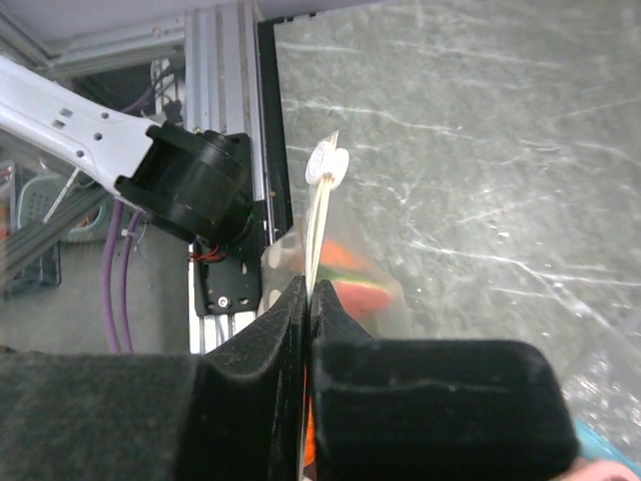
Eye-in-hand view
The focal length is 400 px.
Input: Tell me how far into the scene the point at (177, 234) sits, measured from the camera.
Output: 30.6 centimetres.
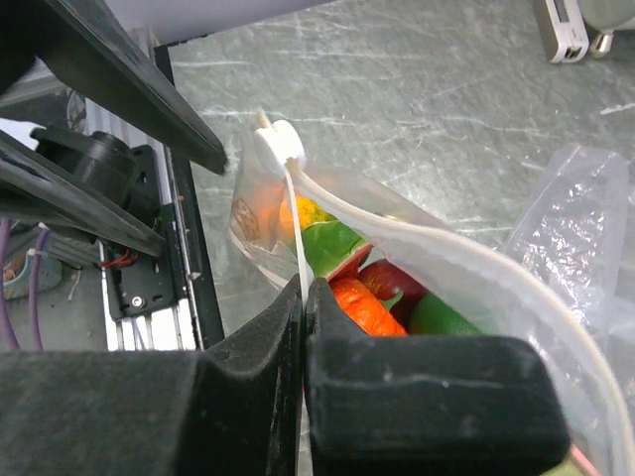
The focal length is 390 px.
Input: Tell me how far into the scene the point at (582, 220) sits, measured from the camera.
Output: 41.0 centimetres.
